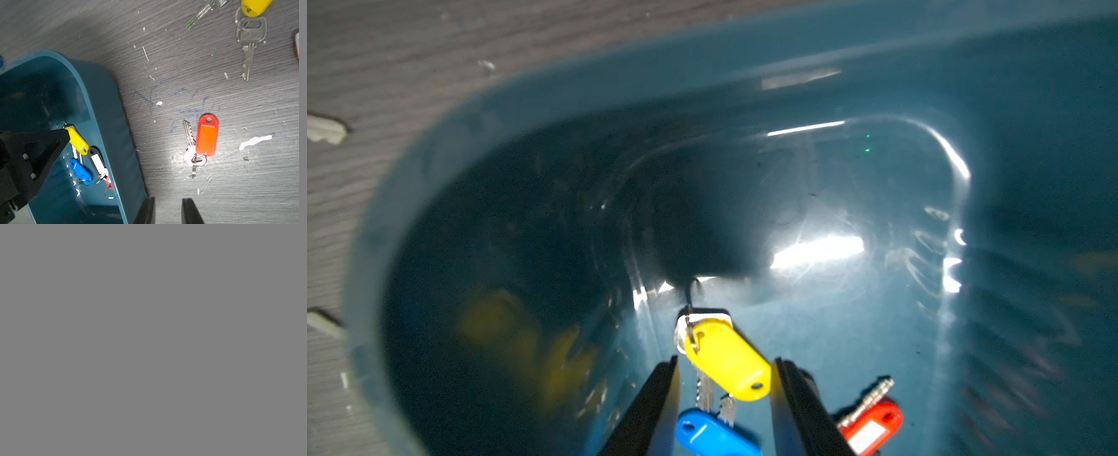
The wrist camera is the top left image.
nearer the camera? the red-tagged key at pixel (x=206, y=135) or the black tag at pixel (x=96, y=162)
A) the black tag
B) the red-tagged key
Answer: B
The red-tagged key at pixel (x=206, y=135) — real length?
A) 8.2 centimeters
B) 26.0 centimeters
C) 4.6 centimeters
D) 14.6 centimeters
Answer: C
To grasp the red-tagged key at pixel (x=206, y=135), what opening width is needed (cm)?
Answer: 2.3 centimeters.
